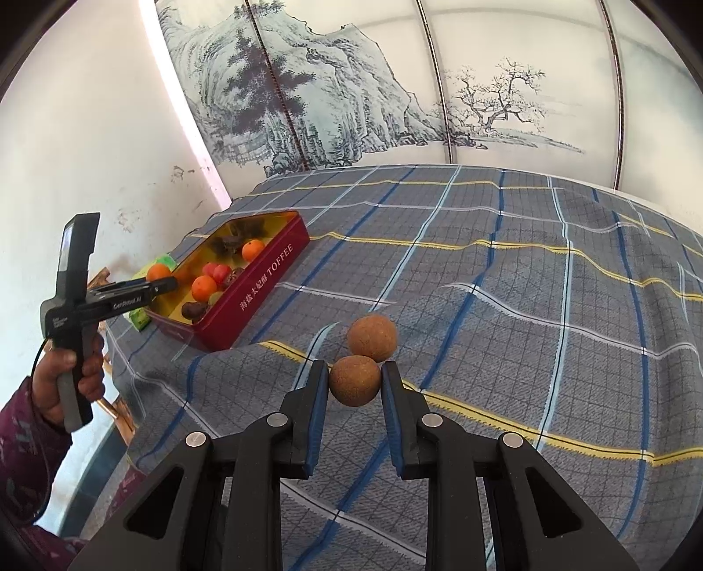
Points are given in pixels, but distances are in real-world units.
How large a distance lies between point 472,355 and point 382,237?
0.718 ft

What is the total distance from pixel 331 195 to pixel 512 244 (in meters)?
0.383

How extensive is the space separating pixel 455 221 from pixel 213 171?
3.786 ft

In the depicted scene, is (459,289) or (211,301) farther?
(211,301)

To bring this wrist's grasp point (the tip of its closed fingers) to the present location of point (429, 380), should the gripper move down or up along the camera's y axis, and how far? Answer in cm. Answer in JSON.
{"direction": "down", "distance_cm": 2.8}

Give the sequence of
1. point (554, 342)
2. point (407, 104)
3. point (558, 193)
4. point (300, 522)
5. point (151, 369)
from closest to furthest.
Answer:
point (300, 522) → point (554, 342) → point (151, 369) → point (558, 193) → point (407, 104)

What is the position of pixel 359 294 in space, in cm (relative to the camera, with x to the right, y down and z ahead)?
(0.7, -0.3, 29.6)

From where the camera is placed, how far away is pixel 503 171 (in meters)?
0.473

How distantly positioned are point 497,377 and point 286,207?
0.523m

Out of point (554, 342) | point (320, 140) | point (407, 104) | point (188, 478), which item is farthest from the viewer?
point (320, 140)

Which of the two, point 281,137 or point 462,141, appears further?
point 281,137

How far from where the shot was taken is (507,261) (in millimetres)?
255

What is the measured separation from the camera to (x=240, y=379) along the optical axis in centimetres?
22.4

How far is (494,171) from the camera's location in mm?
476

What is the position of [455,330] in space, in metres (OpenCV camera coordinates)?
(0.091, 0.029, 0.226)

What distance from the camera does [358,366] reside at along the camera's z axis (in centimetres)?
11.2

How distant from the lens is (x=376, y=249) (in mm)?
352

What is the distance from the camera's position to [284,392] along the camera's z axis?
8.70 inches

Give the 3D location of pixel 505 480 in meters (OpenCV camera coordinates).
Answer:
(0.042, 0.050, 0.052)

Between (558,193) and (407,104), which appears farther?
(407,104)

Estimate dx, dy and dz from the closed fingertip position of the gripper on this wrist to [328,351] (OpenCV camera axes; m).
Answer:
(-0.021, 0.008, 0.091)

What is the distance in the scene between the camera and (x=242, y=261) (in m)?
0.426

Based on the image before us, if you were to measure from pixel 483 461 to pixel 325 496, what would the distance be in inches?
4.86

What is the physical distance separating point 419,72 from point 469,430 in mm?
771

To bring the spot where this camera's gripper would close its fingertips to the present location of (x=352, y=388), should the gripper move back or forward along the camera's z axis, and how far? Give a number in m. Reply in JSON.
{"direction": "back", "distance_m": 0.022}

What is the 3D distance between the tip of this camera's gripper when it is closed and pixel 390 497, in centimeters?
9.4

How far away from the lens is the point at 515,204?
36.3 cm
